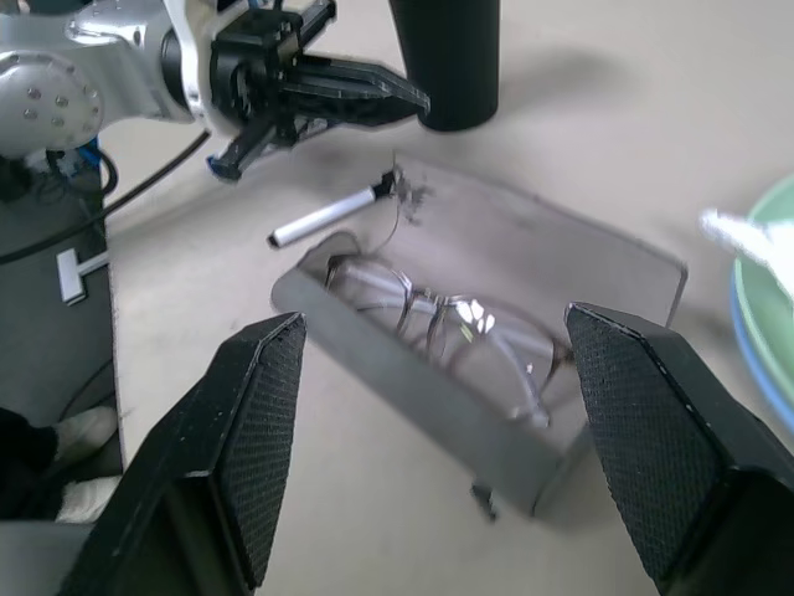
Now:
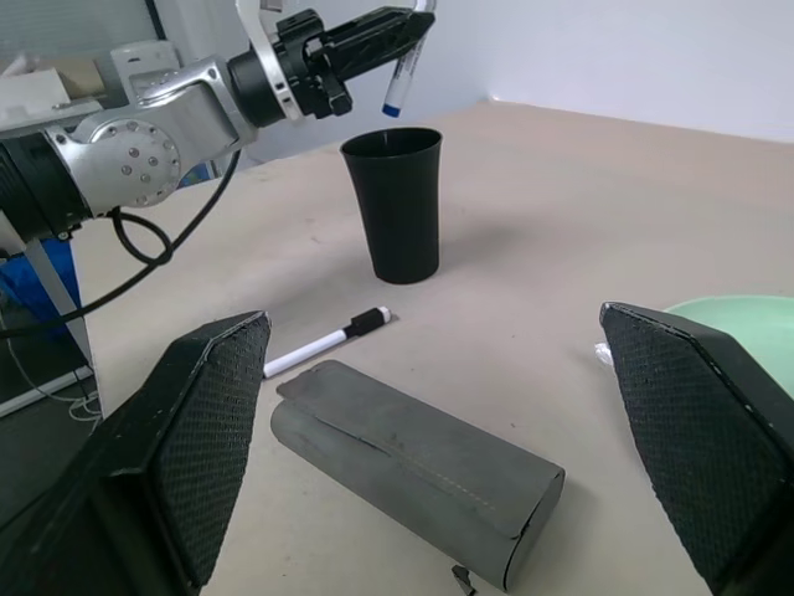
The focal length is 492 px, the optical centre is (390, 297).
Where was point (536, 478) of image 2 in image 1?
hidden
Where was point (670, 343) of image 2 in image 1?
on the gripper
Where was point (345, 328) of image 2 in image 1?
[374, 186]
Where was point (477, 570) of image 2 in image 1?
[502, 491]
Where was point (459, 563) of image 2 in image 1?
[482, 481]
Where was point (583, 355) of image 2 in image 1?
[674, 225]
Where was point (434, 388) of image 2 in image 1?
[476, 261]
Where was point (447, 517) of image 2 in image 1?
[468, 429]
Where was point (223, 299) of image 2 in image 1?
hidden
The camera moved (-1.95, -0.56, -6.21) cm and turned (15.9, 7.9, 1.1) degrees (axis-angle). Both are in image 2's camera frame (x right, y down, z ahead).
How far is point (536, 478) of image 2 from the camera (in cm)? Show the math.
In image 1: hidden, so can't triangulate
Estimated depth ≈ 22.1 cm
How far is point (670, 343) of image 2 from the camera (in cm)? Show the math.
In image 1: it moves with the camera, so can't triangulate
Estimated depth ≈ 7.7 cm
